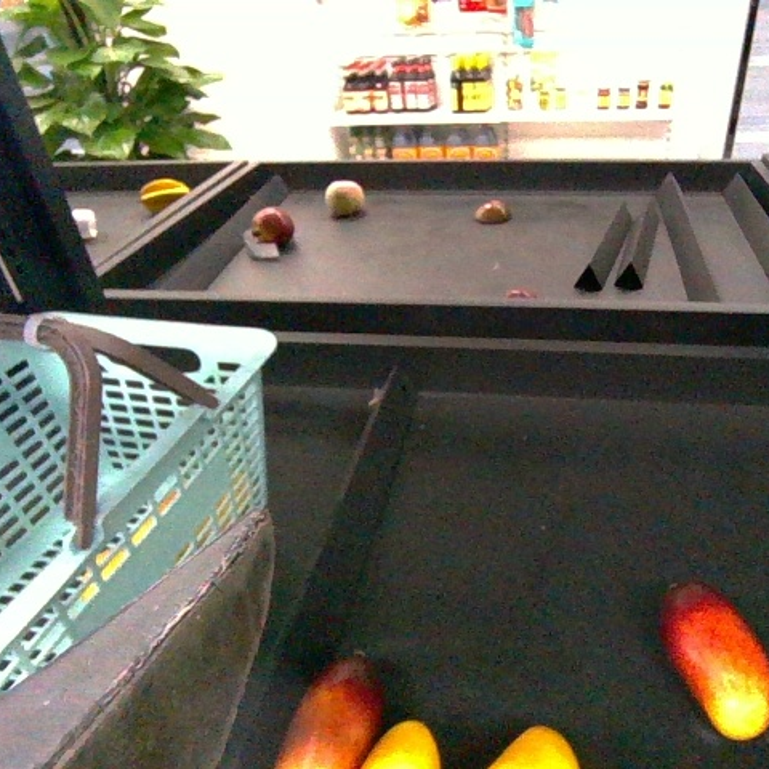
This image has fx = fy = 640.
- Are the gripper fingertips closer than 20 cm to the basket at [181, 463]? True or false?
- false
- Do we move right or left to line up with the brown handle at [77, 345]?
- left
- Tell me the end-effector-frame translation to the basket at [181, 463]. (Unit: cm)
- left 23.5 cm / down 21.6 cm / forward 31.0 cm
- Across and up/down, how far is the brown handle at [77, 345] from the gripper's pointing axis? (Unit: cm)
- left 23.8 cm / down 8.6 cm
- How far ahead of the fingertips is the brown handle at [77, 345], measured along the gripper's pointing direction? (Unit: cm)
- 24.6 cm
